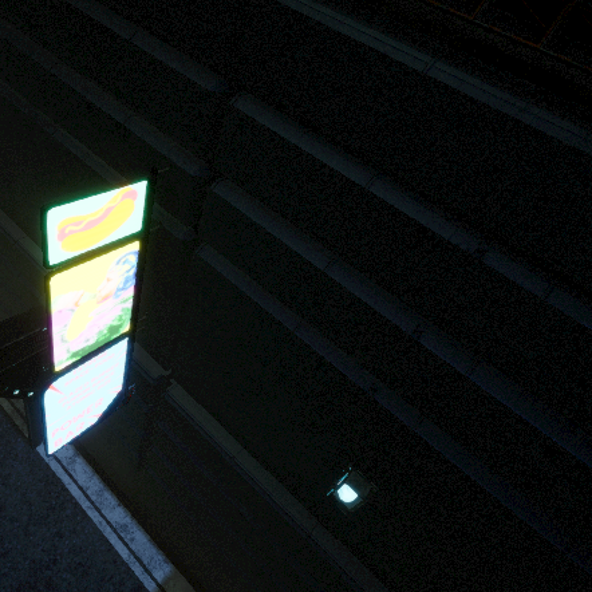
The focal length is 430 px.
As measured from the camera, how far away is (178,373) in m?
7.01

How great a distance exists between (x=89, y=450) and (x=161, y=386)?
19.2 ft

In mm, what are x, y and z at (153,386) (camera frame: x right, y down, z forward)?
(-2440, 1512, 7331)

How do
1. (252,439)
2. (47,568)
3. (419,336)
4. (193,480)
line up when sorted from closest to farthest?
1. (419,336)
2. (252,439)
3. (193,480)
4. (47,568)

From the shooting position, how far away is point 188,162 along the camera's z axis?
457cm

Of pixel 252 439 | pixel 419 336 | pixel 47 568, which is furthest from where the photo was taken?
pixel 47 568

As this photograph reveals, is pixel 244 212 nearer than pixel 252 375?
Yes

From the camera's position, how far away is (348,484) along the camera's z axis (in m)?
5.35

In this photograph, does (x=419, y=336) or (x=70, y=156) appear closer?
(x=419, y=336)

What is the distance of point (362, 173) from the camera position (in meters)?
3.50

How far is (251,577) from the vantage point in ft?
26.9

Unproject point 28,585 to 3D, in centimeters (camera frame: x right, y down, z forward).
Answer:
(-581, 623, 959)

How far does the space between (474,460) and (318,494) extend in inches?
105

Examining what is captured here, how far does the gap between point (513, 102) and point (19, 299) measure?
410 inches

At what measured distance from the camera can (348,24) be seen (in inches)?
118

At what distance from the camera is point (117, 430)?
9303 mm

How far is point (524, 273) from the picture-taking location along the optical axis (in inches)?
124

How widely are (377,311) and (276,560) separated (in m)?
5.38

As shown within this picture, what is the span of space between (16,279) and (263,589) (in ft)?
25.6

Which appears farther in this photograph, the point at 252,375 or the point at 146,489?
the point at 146,489

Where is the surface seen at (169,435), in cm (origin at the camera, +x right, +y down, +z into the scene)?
(-226, 245, 774)

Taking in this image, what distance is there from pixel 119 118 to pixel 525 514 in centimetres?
582

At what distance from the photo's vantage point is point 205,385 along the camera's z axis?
263 inches
